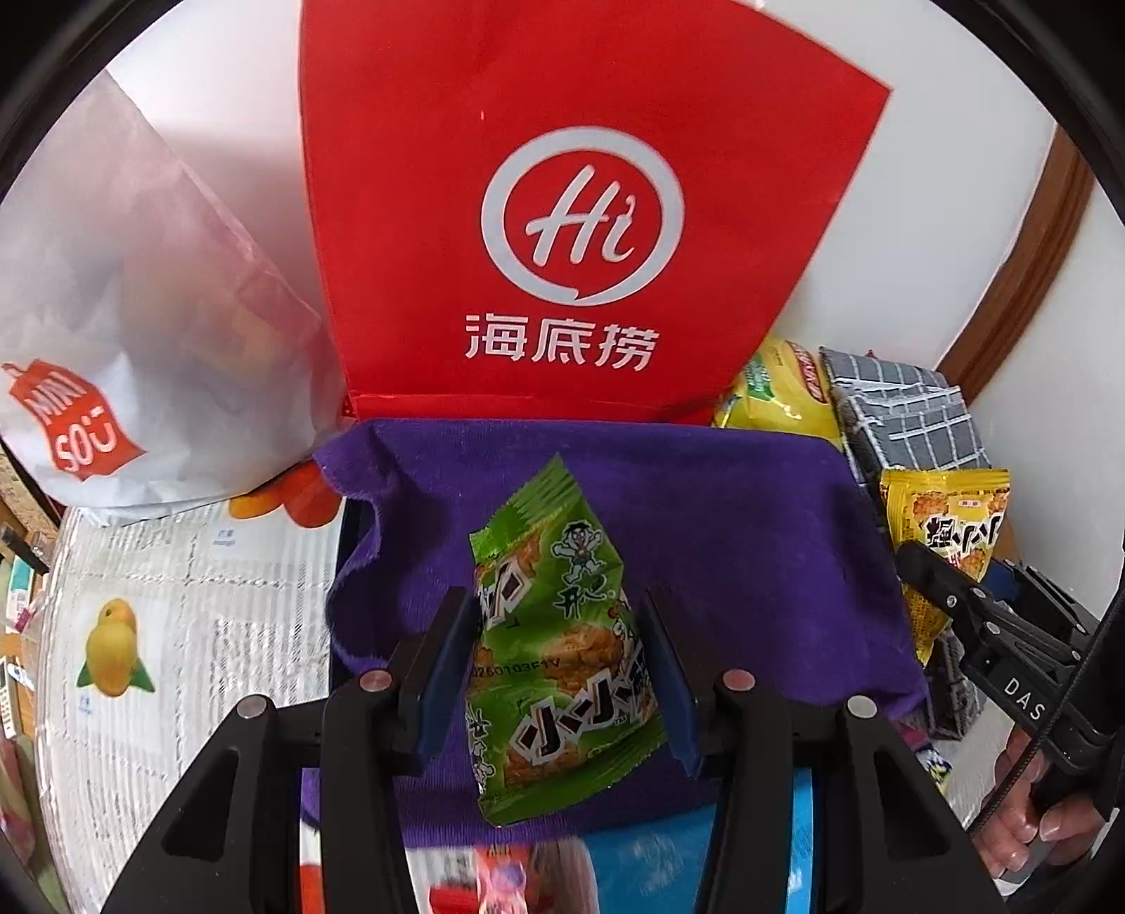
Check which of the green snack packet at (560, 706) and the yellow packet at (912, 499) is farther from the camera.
yellow packet
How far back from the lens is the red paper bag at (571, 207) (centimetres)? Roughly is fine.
14
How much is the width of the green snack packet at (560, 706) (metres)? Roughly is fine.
0.04
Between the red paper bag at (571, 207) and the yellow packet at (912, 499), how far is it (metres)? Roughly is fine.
0.19
